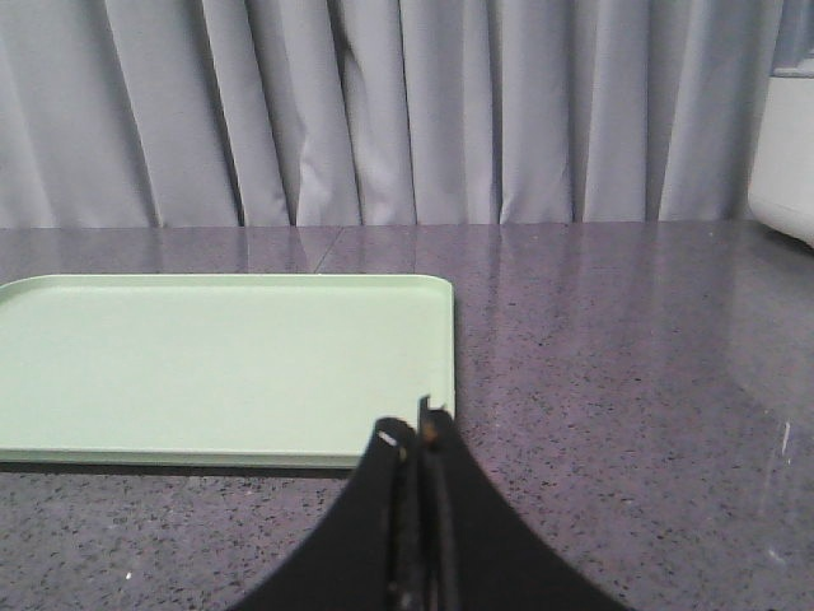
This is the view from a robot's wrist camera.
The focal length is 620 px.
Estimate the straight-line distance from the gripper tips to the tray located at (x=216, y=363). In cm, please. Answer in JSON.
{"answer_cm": 31.4}

